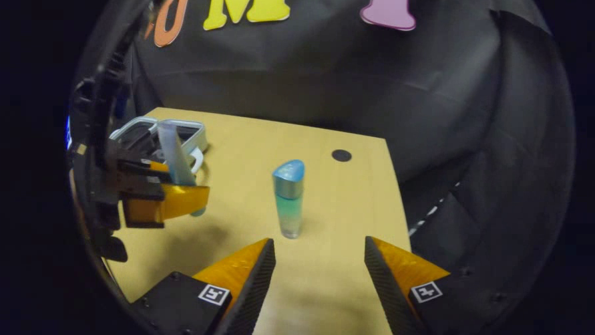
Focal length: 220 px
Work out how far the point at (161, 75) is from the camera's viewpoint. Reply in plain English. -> The distance from the camera to the point at (161, 75) is 0.736 m.
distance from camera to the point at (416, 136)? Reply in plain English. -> The point at (416, 136) sits 0.617 m from the camera.
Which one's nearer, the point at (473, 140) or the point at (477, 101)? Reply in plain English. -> Weighing the point at (473, 140) against the point at (477, 101) for camera distance, the nearer is the point at (477, 101).
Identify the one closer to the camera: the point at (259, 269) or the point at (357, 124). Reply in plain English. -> Of the point at (259, 269) and the point at (357, 124), the camera is closer to the point at (259, 269).
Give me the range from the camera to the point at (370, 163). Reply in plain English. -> The camera is separated from the point at (370, 163) by 0.528 m.
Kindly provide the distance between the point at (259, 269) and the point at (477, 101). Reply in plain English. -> The point at (259, 269) and the point at (477, 101) sit about 0.768 m from each other.
